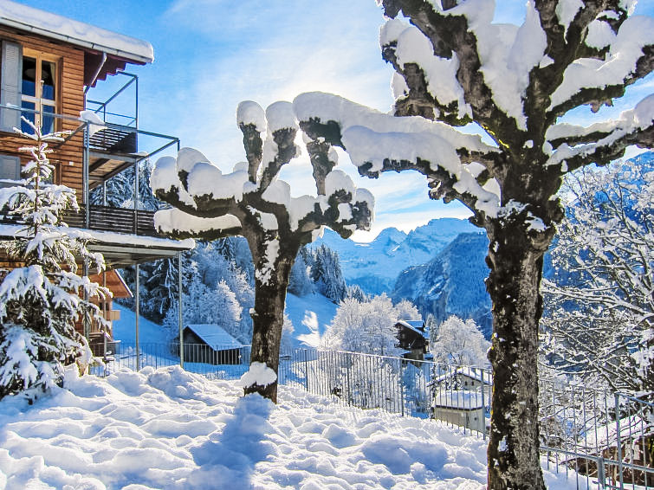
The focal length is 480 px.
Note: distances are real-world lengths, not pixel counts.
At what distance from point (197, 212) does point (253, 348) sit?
3148 millimetres

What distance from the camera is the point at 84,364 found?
10.4 meters

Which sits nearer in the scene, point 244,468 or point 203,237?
point 244,468

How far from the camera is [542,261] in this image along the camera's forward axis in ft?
20.6

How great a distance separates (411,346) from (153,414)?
46964 mm

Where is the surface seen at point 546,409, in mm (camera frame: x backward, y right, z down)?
(-14094, 6464, 4842)

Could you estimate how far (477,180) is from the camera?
7.16 metres

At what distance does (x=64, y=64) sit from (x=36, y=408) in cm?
1204

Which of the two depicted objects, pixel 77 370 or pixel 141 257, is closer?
pixel 77 370

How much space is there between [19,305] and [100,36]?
34.1 ft

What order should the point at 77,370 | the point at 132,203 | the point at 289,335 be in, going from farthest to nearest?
the point at 289,335 → the point at 132,203 → the point at 77,370

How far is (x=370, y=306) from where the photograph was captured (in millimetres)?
45344

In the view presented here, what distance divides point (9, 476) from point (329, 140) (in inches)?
224

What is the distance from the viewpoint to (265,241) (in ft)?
33.9

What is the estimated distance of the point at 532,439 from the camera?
5652mm

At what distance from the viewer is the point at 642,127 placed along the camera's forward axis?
18.8 feet

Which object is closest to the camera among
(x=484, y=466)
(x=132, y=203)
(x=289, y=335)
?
(x=484, y=466)

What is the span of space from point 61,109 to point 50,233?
769cm

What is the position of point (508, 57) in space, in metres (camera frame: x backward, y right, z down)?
(-5.68, 2.16, -2.23)

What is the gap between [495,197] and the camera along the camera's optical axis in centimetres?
606

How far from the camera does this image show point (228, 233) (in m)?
11.6

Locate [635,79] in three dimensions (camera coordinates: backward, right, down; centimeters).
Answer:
(-585, 377, -203)

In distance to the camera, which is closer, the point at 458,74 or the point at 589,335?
the point at 458,74
